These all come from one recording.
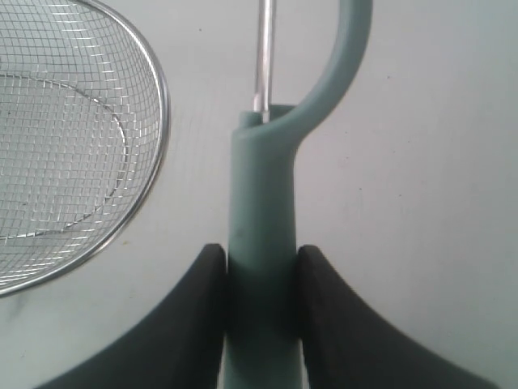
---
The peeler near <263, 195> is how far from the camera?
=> Approximately 0.103m
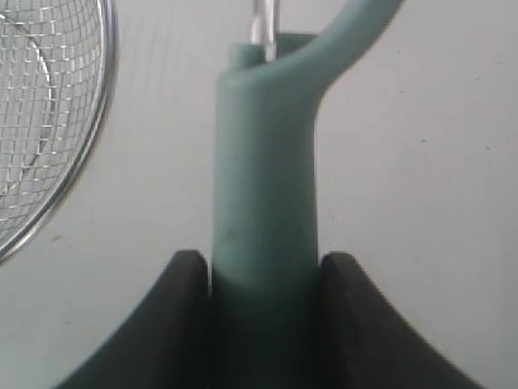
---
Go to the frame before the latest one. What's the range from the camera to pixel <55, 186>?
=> Approximately 0.294m
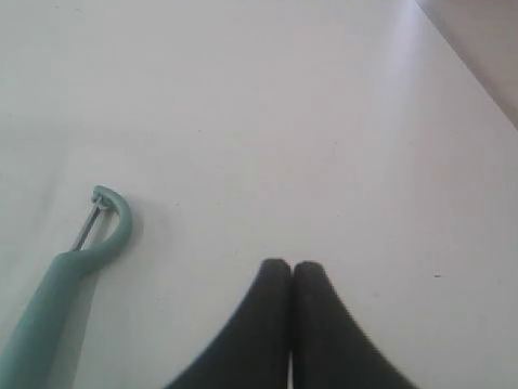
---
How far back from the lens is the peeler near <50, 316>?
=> Approximately 0.279m
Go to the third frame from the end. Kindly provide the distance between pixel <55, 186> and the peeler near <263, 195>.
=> Approximately 0.242m
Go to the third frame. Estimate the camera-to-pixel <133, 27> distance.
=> Approximately 0.603m
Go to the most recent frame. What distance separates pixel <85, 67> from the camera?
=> Approximately 0.528m
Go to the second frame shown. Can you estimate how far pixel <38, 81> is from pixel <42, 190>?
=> Approximately 0.053m
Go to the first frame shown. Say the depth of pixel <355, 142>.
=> Approximately 0.291m
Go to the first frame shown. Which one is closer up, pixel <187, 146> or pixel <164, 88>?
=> Pixel <164, 88>
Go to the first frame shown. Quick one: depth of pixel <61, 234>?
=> Approximately 0.283m
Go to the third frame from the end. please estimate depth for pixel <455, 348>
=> Approximately 0.248m
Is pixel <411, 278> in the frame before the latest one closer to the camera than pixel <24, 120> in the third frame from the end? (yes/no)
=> Yes
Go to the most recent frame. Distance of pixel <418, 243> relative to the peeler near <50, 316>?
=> Approximately 0.218m
